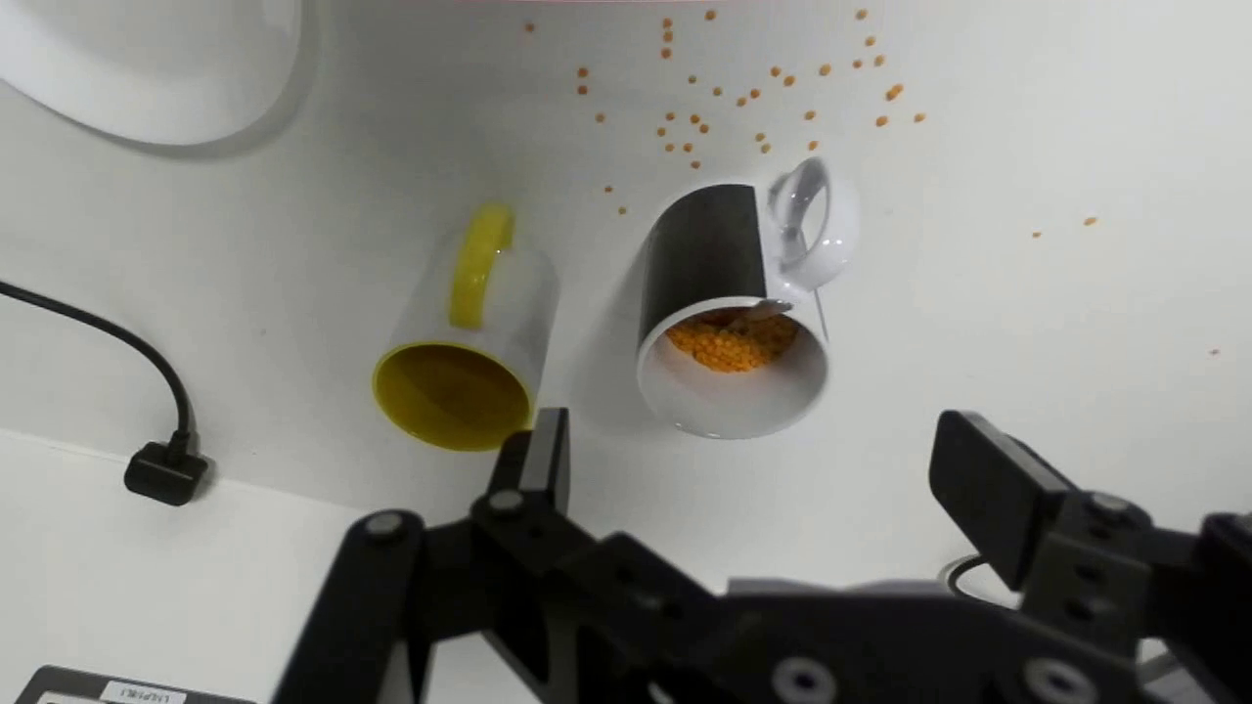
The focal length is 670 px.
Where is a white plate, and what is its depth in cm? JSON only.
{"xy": [158, 69], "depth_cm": 32.8}
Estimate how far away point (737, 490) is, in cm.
53.6
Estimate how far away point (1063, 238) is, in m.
0.358
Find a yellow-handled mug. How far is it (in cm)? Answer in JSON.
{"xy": [458, 373], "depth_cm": 35.7}
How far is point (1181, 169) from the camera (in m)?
0.327
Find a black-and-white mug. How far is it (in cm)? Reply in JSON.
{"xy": [732, 257], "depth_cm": 29.9}
